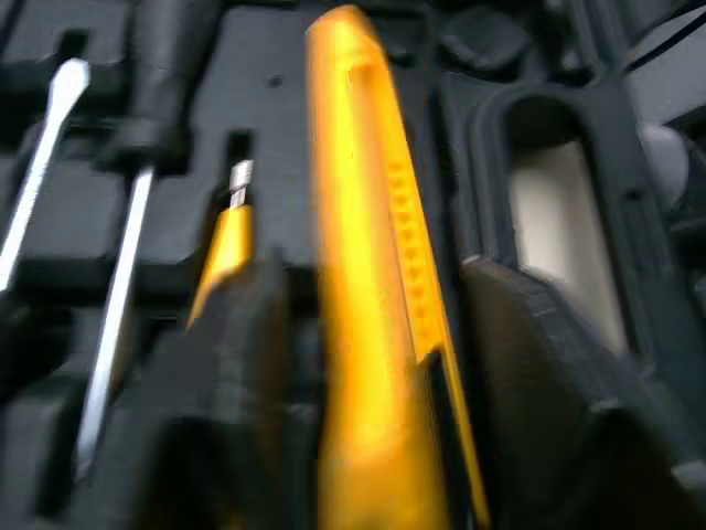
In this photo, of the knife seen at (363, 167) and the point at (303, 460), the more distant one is the knife seen at (363, 167).
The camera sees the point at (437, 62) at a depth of 13.3 cm.
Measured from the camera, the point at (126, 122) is 10.9 cm away.
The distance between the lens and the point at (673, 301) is 10.3 cm.
